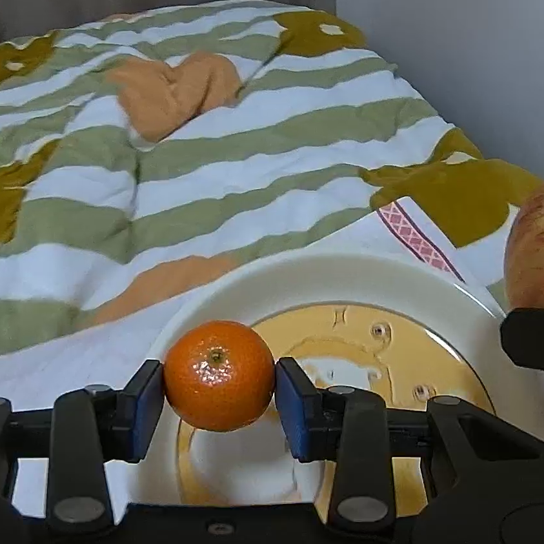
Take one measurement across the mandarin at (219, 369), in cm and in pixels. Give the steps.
True size: about 3.5 cm
Endpoints: (219, 321), (219, 432)
Size in pixels = 432 - 321 = 111 px
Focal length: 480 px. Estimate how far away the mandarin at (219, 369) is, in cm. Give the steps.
Distance from the camera = focal length * true size / size in pixels = 480 * 3.5 / 111 = 15.1 cm
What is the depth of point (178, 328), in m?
0.231
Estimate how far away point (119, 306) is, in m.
0.491
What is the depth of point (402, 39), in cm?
93.8
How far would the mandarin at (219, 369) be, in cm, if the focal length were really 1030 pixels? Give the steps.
Distance from the camera = focal length * true size / size in pixels = 1030 * 3.5 / 111 = 32.5 cm
